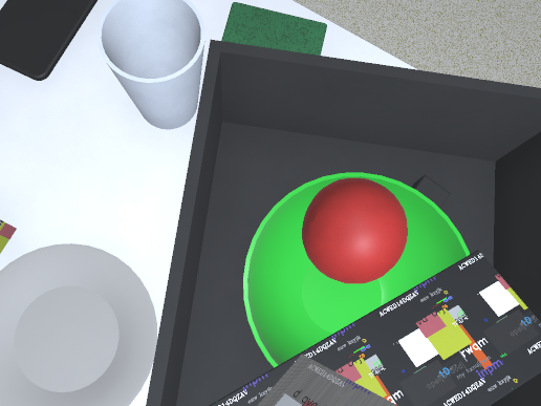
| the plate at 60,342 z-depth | 40.5 cm |
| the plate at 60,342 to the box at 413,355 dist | 26.9 cm |
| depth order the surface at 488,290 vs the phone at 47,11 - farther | the phone at 47,11 |
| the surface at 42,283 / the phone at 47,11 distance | 24.6 cm |
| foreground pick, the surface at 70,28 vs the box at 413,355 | the box at 413,355 |
